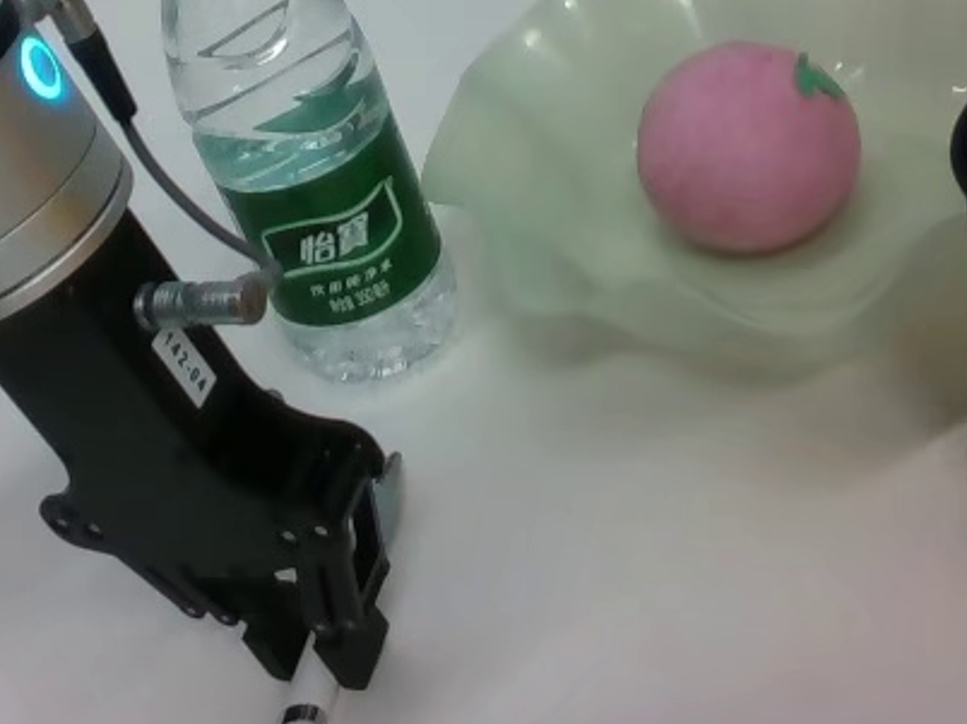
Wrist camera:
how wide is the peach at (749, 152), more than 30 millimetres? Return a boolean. true
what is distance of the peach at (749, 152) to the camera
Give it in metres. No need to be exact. It's 0.42 metres away.
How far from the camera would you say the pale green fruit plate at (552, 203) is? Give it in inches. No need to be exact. About 18 inches.
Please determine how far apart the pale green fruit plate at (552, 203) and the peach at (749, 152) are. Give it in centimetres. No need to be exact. Best guess: 7 centimetres.
